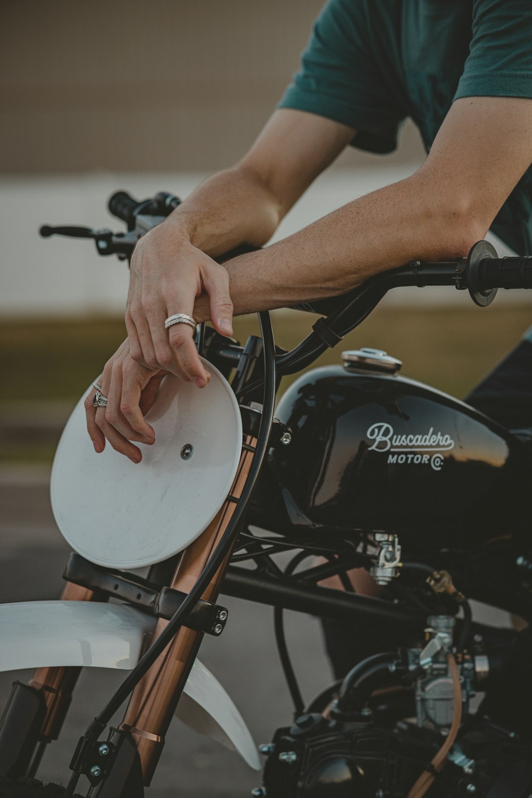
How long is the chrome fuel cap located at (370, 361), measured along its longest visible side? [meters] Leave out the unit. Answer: 0.06
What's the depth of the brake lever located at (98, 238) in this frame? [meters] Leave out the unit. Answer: 1.51
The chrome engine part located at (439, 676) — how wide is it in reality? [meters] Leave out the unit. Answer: 0.07
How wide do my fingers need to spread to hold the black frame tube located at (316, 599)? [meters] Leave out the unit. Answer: 0.03
